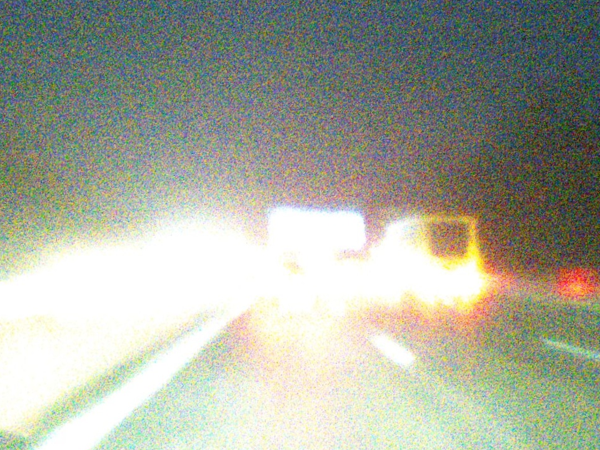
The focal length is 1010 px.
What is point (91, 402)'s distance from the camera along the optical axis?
11.2m

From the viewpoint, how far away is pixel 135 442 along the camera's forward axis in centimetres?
873

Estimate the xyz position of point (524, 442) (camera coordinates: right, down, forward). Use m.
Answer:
(1.98, 1.82, 8.78)

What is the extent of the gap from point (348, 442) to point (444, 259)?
3939cm

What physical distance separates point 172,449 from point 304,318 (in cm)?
2046

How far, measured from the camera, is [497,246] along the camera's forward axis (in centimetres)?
4736

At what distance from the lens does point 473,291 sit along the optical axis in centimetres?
4766

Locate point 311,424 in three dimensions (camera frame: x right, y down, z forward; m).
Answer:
(0.11, 1.82, 9.60)

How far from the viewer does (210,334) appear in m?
22.8

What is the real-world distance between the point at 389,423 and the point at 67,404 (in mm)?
3740

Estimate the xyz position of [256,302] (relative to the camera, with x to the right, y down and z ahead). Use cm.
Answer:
(-123, 209, 2862)

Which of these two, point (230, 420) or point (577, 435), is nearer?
point (577, 435)

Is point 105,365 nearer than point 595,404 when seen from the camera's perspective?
No

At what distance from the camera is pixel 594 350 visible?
19.2 metres

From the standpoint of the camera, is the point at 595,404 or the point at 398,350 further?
the point at 398,350

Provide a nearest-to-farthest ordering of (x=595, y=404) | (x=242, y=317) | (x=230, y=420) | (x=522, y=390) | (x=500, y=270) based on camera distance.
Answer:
(x=230, y=420) < (x=595, y=404) < (x=522, y=390) < (x=242, y=317) < (x=500, y=270)

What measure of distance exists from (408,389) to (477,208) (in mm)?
36076

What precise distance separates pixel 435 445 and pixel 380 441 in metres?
0.49

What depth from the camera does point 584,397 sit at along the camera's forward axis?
12141mm

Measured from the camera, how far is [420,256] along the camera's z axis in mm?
47647

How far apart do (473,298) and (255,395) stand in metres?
37.0

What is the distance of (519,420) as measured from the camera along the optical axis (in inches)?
398

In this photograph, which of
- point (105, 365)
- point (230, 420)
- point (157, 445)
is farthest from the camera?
point (105, 365)
